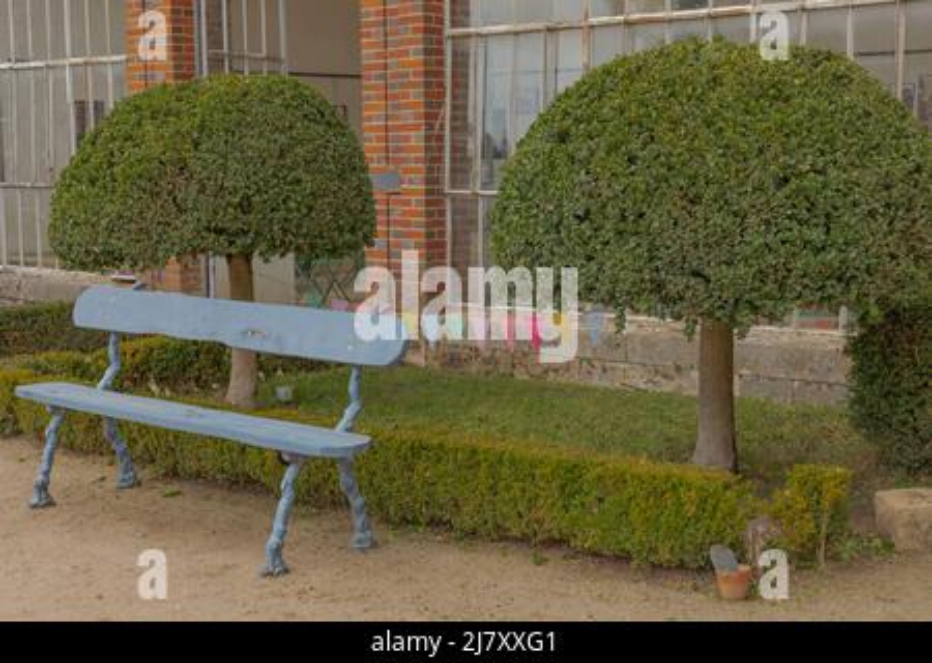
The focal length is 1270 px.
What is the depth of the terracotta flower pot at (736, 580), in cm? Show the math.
Endpoints: (714, 578), (753, 578)
Physical size ≈ 14.3 cm
Size in the image = 753 - 714 = 39 px
Depth = focal length × physical size / size in the image = 1270 × 14.3 / 39 = 465.7 cm
